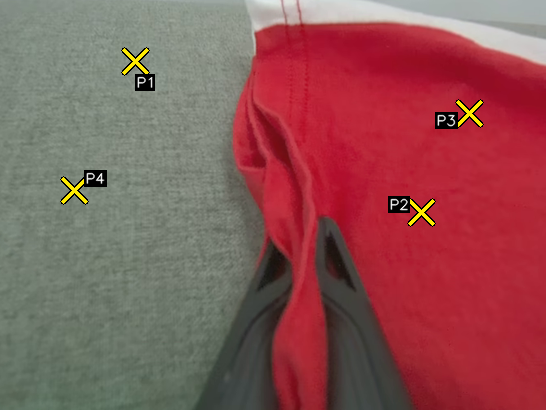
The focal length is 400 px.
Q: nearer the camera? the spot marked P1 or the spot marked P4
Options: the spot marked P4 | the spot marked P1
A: the spot marked P4
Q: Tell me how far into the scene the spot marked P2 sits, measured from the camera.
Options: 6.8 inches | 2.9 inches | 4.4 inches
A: 4.4 inches
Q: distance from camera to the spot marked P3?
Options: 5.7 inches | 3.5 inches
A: 5.7 inches
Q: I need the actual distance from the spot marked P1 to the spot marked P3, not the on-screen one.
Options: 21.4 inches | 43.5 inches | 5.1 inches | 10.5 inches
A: 5.1 inches
